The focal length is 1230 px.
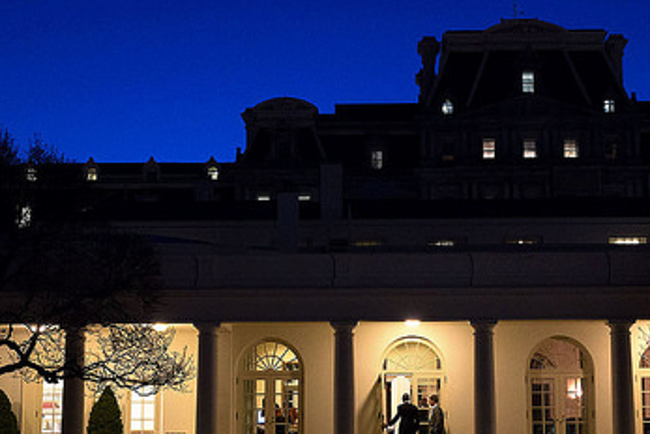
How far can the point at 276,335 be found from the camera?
31.2m

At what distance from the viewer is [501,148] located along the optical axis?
6877 centimetres

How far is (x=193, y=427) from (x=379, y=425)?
16.4ft

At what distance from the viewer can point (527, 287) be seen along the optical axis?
2827cm

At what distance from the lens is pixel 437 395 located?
3070 cm

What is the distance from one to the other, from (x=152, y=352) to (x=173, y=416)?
4.57 m

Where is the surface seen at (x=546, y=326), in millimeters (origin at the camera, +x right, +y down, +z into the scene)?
(5568, 2762, 30651)

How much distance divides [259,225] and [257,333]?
9.91 m

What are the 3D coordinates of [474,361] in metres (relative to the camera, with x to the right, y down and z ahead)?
(3.49, 3.38, 28.38)

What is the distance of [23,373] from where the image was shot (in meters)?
30.7

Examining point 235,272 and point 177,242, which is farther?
point 177,242

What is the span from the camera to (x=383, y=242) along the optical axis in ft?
135

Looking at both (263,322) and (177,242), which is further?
(177,242)

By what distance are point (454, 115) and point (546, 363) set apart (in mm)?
39413

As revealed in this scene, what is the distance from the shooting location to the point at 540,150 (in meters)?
68.4

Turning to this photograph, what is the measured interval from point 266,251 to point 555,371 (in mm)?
7870

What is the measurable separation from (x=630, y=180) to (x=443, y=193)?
34.6 ft

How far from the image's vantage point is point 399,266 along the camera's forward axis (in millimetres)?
28774

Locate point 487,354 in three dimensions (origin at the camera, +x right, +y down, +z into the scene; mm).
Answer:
(3748, 3169, 28039)

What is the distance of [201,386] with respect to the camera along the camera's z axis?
2848cm
